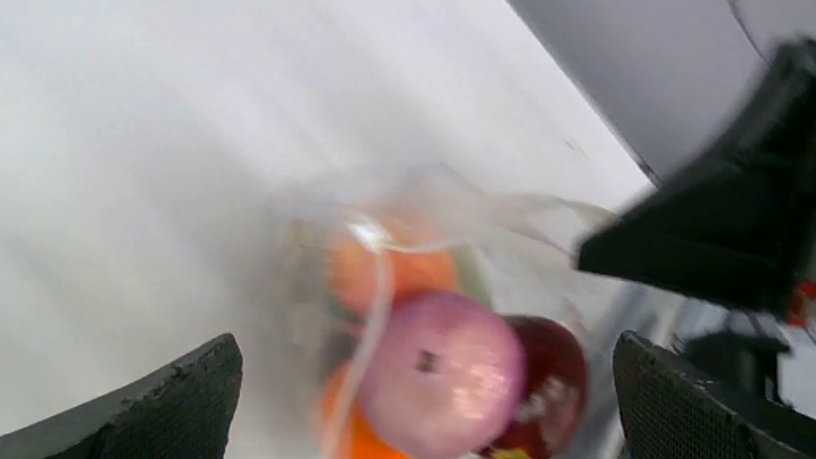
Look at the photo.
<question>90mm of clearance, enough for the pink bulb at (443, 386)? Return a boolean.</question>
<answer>true</answer>
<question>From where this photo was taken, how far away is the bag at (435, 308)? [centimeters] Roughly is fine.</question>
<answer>I'd say 29cm.</answer>
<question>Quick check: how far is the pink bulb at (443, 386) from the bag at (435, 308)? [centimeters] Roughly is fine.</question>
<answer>~4cm</answer>
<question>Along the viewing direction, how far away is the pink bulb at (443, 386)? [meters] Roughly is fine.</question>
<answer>I'd estimate 0.27m.</answer>
